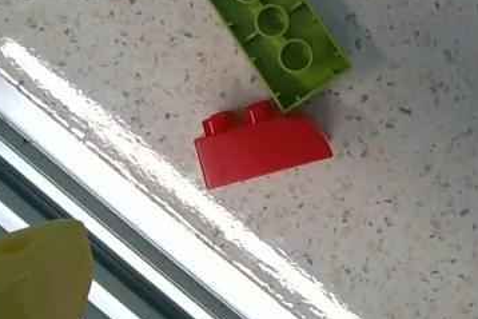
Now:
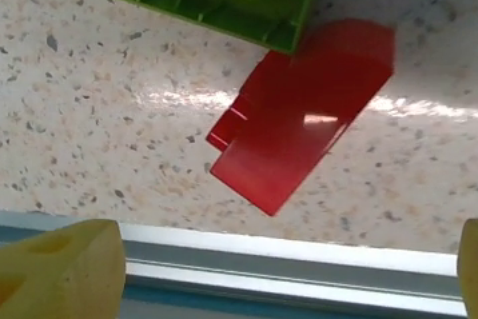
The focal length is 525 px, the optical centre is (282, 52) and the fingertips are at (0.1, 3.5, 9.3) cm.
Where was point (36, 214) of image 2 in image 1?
[12, 86]
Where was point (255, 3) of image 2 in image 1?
[284, 73]
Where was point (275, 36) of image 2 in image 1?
[282, 97]
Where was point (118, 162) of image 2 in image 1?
[107, 95]
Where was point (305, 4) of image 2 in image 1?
[310, 93]
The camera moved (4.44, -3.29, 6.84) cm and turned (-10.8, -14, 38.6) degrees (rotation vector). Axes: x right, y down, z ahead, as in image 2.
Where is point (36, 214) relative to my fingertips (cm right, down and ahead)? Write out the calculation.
Match in image 1: (12, 86)
Lens distortion: small
Without the rotation = (12, 86) rotated by (10.8, 14, -38.6) degrees = (194, 101)
Parallax in x = 194 - 36 = 158 px
Pixels from centre = 194 - 282 = -88 px
Depth = (focal length · move right - pixels from centre · move ahead) / parallax = (525 · 4.44 - (-88) · 6.84) / 158 = (2331 - (-601.92)) / 158 = 2932.92 / 158 = 18.6 cm
Right of the camera ≈ -8.8 cm
Down from the camera ≈ 5.8 cm
Offset = (right, down, depth) - fingertips = (-8.8, 5.8, 18.6) - (0.1, 3.5, 9.3) = (-8.9, 2.3, 9.3) cm
Between the fingers? no
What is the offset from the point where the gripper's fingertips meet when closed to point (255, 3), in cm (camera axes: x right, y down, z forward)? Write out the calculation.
Match in image 1: (284, 73)
Lens distortion: small
Without the rotation = (284, 73) rotated by (10.8, 14, -38.6) degrees = (386, -70)
Parallax in x = 386 - 255 = 131 px
Pixels from centre = 386 - 282 = 104 px
Depth = (focal length · move right - pixels from centre · move ahead) / parallax = (525 · 4.44 - 104 · 6.84) / 131 = (2331 - 711.36) / 131 = 1619.64 / 131 = 12.4 cm
Right of the camera = (x - centre x) · depth / focal length = (255 - 282) · 12.4 / 525 = -0.6 cm
Down from the camera = (y - centre y) · depth / focal length = (3 - 52) · 12.4 / 525 = -1.2 cm
Offset = (right, down, depth) - fingertips = (-0.6, -1.2, 12.4) - (0.1, 3.5, 9.3) = (-0.7, -4.7, 3.1) cm
Between the fingers? no
